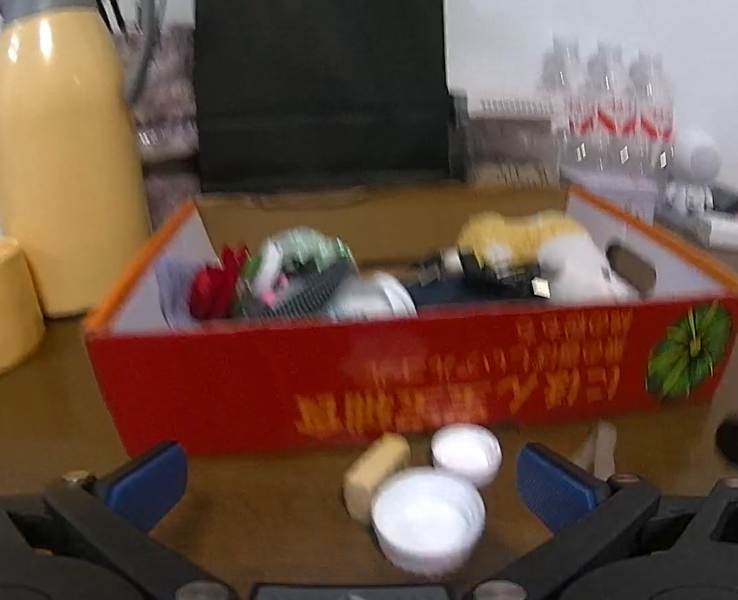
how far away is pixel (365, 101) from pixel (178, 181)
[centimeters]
approx. 21.6 centimeters

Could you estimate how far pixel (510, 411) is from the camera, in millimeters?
approx. 224 millimeters

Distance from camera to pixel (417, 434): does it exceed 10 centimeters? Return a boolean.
true

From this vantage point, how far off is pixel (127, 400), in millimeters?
approx. 200 millimeters

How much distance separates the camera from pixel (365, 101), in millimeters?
approx. 474 millimeters

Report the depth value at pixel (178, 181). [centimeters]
approx. 50.7 centimeters

